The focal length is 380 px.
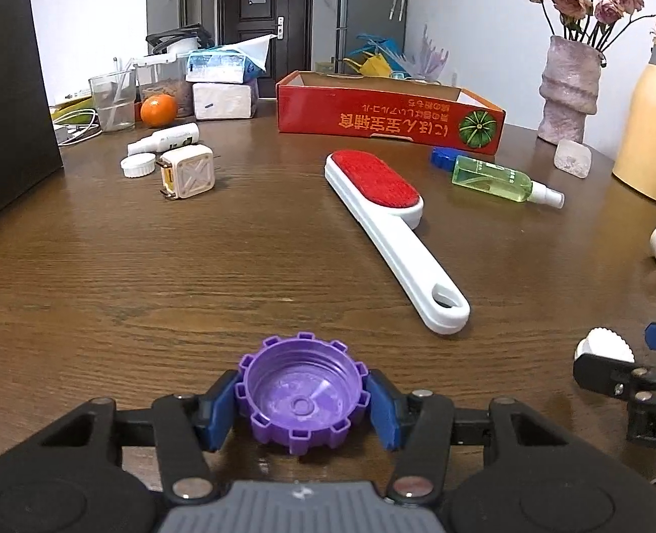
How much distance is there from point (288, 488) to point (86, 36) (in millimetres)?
3201

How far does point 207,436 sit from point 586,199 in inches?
20.38

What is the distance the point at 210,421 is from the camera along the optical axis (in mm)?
99

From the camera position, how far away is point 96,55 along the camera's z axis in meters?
2.126

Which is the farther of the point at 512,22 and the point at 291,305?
the point at 512,22

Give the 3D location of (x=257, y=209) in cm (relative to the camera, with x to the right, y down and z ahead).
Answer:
(-5.9, -4.8, 31.2)

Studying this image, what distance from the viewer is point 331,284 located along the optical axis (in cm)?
23.3

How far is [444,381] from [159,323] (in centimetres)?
15.5

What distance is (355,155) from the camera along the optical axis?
0.350m

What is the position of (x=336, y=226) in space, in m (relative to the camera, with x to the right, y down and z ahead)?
(0.007, -0.031, 0.294)

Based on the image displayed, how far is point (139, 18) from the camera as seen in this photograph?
2.045 meters

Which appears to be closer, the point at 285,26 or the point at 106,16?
the point at 106,16

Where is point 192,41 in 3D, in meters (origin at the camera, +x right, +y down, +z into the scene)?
(-0.238, -0.413, 0.565)

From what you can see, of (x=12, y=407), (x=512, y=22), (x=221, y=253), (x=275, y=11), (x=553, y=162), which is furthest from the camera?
(x=275, y=11)

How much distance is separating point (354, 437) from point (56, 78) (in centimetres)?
332.9

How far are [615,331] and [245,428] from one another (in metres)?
0.250

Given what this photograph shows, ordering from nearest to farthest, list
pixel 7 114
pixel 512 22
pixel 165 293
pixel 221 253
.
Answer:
1. pixel 165 293
2. pixel 221 253
3. pixel 7 114
4. pixel 512 22

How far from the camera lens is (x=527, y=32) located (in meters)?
1.088

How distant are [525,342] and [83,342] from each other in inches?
10.04

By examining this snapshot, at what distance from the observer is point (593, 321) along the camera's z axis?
0.217 metres

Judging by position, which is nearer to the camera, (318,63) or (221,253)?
(221,253)

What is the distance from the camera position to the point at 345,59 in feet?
8.769

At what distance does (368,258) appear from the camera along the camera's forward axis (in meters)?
0.258
